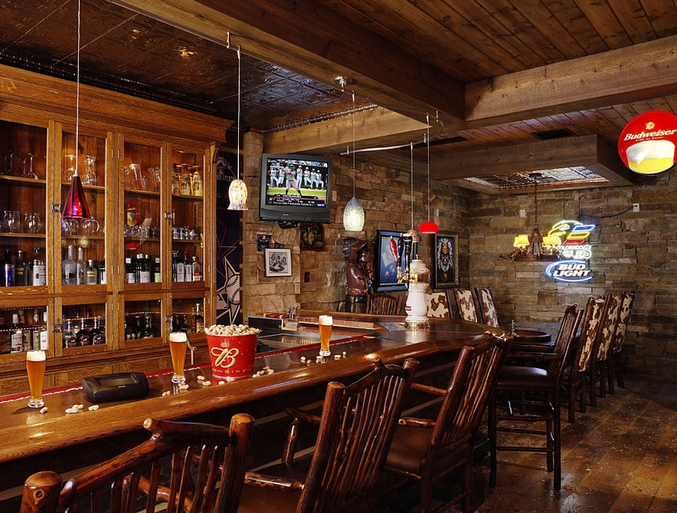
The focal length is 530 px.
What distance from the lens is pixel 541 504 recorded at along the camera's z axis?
3113 millimetres

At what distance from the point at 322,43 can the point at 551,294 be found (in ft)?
20.7

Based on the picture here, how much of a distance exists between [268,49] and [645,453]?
388 centimetres

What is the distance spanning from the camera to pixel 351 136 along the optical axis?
15.8 feet

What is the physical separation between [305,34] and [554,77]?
1841mm

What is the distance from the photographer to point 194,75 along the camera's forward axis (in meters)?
3.92

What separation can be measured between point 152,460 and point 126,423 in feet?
1.92

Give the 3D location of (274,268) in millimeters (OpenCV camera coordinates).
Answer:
(-637, 122, 5284)

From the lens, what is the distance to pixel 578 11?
2.92m

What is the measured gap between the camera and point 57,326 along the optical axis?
139 inches

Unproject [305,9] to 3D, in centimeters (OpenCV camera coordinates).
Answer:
(-17, -131, 282)

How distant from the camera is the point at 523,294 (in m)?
8.24

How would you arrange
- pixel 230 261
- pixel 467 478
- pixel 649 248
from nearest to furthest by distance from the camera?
pixel 467 478 → pixel 230 261 → pixel 649 248

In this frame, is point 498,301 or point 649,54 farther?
point 498,301

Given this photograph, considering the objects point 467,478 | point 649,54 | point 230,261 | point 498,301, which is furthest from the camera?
point 498,301

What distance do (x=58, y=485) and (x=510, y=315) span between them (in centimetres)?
818

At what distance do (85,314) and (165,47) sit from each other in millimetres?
1908

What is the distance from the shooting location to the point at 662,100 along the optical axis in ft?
14.5

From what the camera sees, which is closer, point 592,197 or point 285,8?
point 285,8

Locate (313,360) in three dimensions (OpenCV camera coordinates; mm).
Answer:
(-117, 485, 2489)

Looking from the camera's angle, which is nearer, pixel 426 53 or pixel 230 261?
pixel 426 53

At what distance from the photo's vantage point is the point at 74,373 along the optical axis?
3.63 m

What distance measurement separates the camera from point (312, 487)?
1.51 meters
